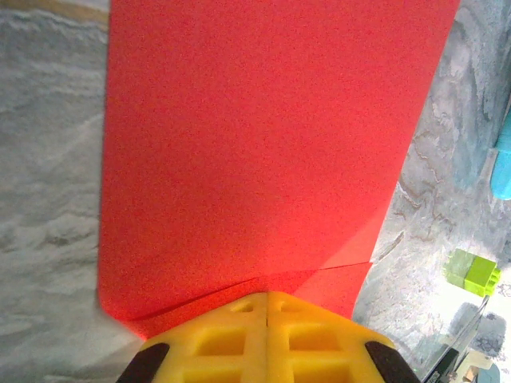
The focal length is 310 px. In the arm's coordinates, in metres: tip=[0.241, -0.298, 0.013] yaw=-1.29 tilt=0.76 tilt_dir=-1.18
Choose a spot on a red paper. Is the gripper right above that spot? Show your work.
Red paper: at (263, 144)
Spot straight below the gripper: (261, 307)
Gap right in the picture: about 0.000 m
Gap up in the picture: about 0.050 m
Picture right, in the arm's axes = (cos(yaw), sin(yaw)) = (cos(-1.29), sin(-1.29)) = (0.277, -0.961)
Picture up, in the arm's axes = (-sin(yaw), cos(yaw)) = (0.961, 0.277)
Move = gap right * picture right + gap up * picture up = 0.000 * (0.277, -0.961) + 0.050 * (0.961, 0.277) = (0.048, 0.014) m
Goal = tip + move = (0.241, -0.298) + (0.048, 0.014) = (0.289, -0.284) m
Distance to move = sqrt(0.048^2 + 0.014^2) = 0.050 m
Lined up (within 0.02 m)? 0.050 >= 0.02, so no
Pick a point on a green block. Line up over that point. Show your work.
Green block: at (473, 272)
Spot straight below the gripper: (261, 307)
Gap right in the picture: about 0.302 m
Gap up in the picture: about -0.134 m (measured parallel to the ground, though from here the point appears above the landing spot)
Picture right, in the arm's axes = (cos(yaw), sin(yaw)) = (cos(-1.29), sin(-1.29)) = (0.277, -0.961)
Picture up, in the arm's axes = (-sin(yaw), cos(yaw)) = (0.961, 0.277)
Move = gap right * picture right + gap up * picture up = 0.302 * (0.277, -0.961) + (-0.134) * (0.961, 0.277) = (-0.045, -0.327) m
Goal = tip + move = (0.241, -0.298) + (-0.045, -0.327) = (0.196, -0.625) m
Distance to move = sqrt((-0.045)^2 + (-0.327)^2) = 0.330 m
Lined up before the move (within 0.02 m)? 0.330 >= 0.02, so no
